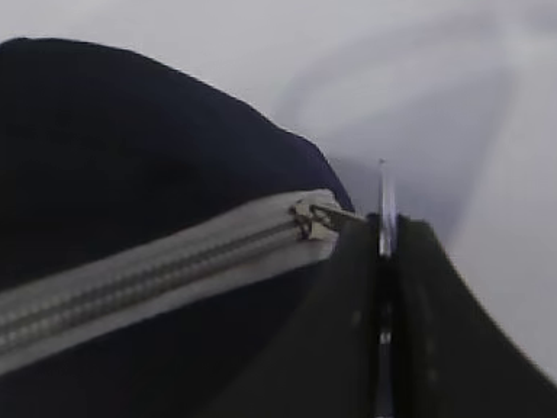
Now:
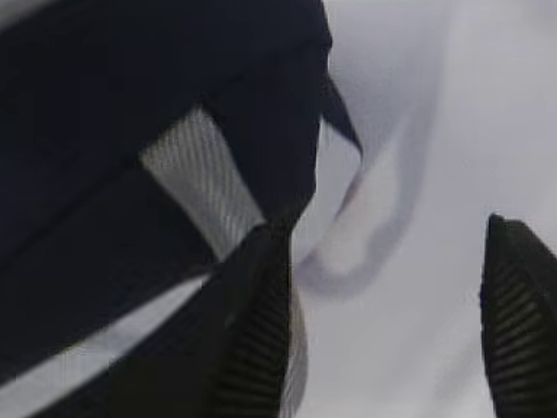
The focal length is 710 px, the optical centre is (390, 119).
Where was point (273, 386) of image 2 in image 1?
on the gripper
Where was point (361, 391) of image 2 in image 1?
out of view
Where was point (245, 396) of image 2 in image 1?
on the gripper
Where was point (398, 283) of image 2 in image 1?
hidden
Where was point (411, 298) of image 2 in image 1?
hidden
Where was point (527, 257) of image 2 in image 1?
on the gripper
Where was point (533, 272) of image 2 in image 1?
on the gripper
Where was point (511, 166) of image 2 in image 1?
out of view
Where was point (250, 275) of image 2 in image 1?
on the gripper
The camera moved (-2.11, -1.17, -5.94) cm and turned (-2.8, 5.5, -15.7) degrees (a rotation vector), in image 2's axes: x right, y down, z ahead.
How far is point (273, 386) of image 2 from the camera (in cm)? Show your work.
Same point in image 1: it moves with the camera, so can't triangulate
Estimated depth ≈ 10.6 cm
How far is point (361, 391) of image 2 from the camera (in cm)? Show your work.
Same point in image 1: out of view, so can't triangulate
Estimated depth ≈ 35.0 cm
